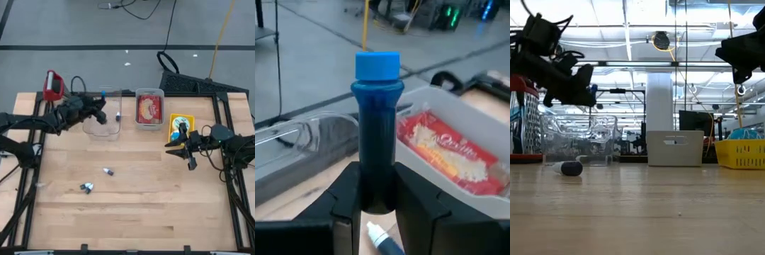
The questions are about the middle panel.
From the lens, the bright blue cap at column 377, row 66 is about 81 millimetres away.
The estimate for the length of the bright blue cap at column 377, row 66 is 16 millimetres.
